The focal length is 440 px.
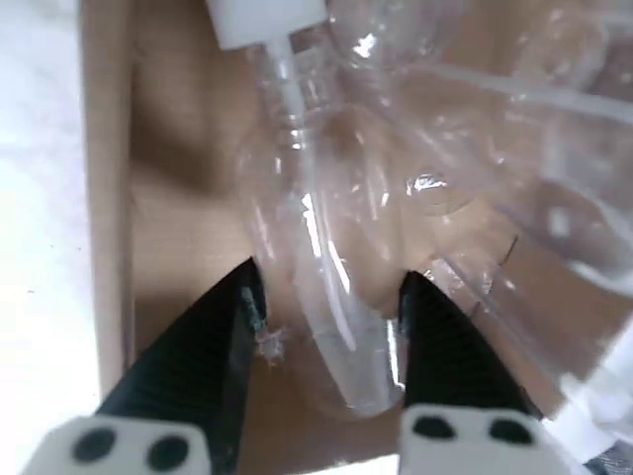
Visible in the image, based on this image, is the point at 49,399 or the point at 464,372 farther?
the point at 49,399

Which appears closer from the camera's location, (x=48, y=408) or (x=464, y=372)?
(x=464, y=372)

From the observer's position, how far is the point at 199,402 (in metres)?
0.085

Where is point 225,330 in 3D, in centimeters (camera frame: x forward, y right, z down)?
(10.6, -2.4, 2.2)

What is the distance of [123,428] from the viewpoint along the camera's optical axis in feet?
0.246

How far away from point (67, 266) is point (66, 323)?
0.79 inches

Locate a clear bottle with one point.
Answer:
[298, 228]

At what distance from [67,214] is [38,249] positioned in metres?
0.013

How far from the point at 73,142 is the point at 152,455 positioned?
0.247ft

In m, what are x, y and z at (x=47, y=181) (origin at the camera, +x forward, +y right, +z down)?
(0.110, -0.068, -0.014)

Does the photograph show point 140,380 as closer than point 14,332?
Yes

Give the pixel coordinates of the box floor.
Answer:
(173, 219)

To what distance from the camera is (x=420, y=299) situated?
0.121m

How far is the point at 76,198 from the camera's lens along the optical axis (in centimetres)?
11.4

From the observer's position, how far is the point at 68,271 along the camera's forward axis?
0.406 feet

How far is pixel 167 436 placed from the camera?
0.075 metres

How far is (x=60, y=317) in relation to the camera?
13.0 centimetres

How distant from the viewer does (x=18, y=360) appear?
0.133 metres
